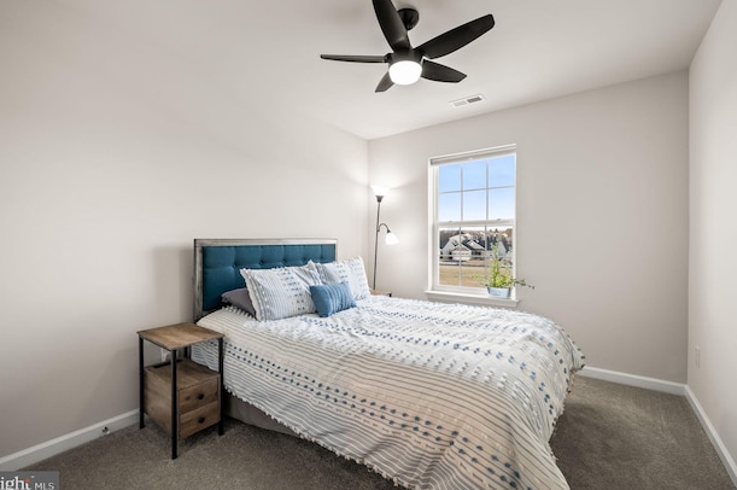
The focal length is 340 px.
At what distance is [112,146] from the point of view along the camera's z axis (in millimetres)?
2202

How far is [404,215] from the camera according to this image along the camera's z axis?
4296 millimetres

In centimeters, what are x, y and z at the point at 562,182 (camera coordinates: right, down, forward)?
(186, -60, 326)

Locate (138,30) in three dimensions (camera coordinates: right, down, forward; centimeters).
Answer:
(-154, -143, 220)

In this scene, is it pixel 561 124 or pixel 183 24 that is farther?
pixel 561 124

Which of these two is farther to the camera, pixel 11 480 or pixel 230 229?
pixel 230 229

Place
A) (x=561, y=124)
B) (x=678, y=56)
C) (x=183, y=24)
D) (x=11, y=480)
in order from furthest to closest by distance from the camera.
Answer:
(x=561, y=124)
(x=678, y=56)
(x=183, y=24)
(x=11, y=480)

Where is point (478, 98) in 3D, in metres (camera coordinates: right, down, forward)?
(1.05, -1.41, 3.24)

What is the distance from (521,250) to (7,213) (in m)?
3.92

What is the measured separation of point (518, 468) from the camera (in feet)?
3.83

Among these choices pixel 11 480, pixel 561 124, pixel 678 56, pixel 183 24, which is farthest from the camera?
pixel 561 124

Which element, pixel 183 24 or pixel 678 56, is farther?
pixel 678 56

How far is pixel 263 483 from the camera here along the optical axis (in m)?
1.75

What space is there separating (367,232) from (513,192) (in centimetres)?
188

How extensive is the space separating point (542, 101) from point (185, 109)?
324 centimetres

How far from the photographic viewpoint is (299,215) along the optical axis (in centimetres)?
360

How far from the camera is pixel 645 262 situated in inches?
115

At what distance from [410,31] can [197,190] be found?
1975 millimetres

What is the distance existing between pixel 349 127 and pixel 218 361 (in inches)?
117

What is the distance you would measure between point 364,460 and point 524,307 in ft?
8.21

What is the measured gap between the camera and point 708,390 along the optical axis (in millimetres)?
2285

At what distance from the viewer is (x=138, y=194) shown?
7.62 feet

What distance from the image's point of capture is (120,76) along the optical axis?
87.8 inches
